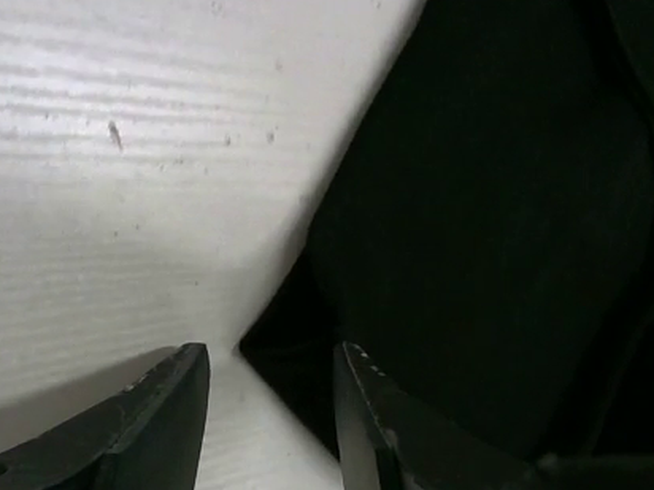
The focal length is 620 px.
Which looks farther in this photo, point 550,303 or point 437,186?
point 550,303

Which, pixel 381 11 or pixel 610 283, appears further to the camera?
pixel 610 283

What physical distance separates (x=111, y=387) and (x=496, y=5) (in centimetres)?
18.8

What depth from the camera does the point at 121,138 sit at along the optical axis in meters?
0.136

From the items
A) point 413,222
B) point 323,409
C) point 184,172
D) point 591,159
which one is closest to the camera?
point 184,172

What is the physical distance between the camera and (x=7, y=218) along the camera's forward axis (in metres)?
0.119

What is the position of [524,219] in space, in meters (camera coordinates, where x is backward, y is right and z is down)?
(-0.256, 0.079, -0.010)

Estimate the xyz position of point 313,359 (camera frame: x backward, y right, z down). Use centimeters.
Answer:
(-17.5, -0.4, 3.3)

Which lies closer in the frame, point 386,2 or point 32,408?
point 32,408

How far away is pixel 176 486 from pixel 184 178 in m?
0.071

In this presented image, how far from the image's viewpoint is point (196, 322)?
0.151 meters

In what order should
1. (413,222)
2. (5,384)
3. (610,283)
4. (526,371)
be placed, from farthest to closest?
1. (610,283)
2. (526,371)
3. (413,222)
4. (5,384)

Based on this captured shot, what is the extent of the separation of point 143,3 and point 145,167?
3.6 cm

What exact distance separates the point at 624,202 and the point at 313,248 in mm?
204

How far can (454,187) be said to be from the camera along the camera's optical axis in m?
0.221

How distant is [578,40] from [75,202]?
23.0 cm

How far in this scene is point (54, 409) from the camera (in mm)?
126

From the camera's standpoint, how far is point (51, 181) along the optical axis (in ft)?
0.412

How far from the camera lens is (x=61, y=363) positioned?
0.128 m

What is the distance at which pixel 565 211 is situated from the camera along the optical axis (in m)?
0.277

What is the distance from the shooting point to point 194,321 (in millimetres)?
151

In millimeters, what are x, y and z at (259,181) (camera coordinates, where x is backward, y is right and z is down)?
(-164, -18, -17)

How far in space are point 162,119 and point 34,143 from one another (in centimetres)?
3.1
